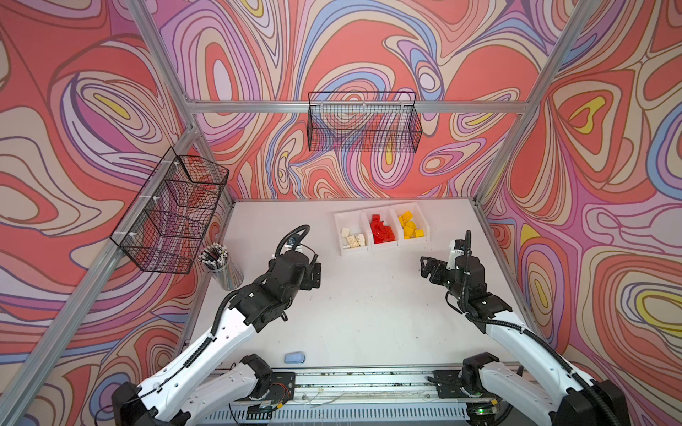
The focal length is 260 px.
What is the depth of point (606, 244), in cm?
66.1
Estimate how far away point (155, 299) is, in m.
0.777
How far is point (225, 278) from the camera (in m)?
0.888
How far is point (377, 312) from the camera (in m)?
0.892
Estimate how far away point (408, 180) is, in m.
1.215
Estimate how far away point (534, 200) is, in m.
0.916
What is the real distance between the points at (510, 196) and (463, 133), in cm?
31.6
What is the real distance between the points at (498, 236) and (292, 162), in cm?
96.1
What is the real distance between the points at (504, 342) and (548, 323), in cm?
48.4
